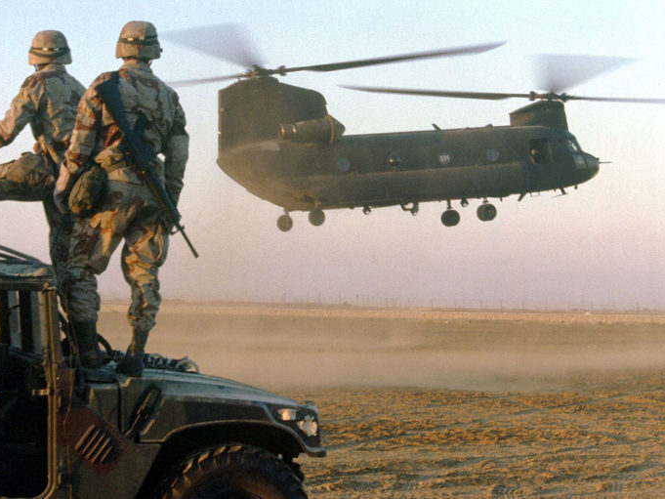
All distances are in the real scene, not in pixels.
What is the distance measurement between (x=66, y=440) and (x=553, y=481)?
599cm

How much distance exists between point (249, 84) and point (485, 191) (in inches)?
279

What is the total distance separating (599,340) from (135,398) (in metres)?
34.9

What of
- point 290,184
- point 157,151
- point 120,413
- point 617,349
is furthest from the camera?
point 617,349

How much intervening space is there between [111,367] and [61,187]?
1196 millimetres

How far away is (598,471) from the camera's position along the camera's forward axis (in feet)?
31.5

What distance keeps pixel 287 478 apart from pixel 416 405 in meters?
11.0

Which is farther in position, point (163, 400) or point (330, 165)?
point (330, 165)

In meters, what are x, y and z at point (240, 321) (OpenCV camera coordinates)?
(-5.43, 4.27, 53.27)

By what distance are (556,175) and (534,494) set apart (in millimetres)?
18142

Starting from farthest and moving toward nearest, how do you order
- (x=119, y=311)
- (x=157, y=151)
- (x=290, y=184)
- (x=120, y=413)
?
(x=119, y=311) → (x=290, y=184) → (x=157, y=151) → (x=120, y=413)

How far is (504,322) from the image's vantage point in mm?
52964

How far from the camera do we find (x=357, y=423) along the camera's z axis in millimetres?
12996

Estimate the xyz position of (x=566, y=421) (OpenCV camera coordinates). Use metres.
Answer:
(3.56, 2.61, 13.73)

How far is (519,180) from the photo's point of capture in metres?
25.0

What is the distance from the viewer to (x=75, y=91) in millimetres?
6391

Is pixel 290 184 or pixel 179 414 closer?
pixel 179 414

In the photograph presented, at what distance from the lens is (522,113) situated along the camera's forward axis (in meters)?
26.3

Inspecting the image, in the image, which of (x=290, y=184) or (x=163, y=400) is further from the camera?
(x=290, y=184)

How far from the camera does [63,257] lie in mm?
5809

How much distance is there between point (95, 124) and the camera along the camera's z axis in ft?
18.1

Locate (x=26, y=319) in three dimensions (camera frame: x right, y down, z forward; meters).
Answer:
(-1.86, 0.43, 5.46)

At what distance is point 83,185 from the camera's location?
5.32 meters
